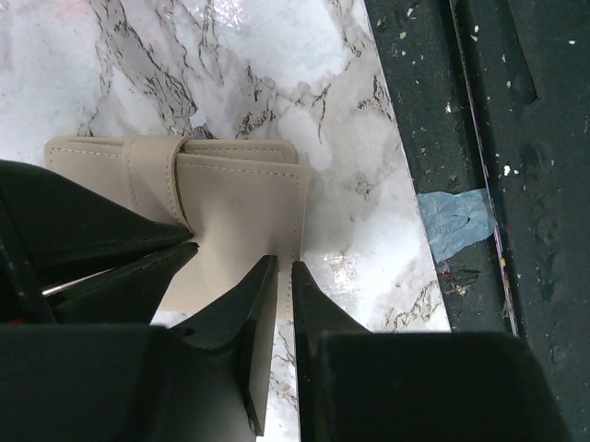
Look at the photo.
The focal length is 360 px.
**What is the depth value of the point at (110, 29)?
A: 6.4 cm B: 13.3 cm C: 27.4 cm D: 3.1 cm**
B

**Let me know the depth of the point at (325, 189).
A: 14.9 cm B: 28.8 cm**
A

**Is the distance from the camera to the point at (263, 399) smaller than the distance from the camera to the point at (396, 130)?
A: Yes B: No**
A

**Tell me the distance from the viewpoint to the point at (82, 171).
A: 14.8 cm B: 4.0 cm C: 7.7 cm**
A

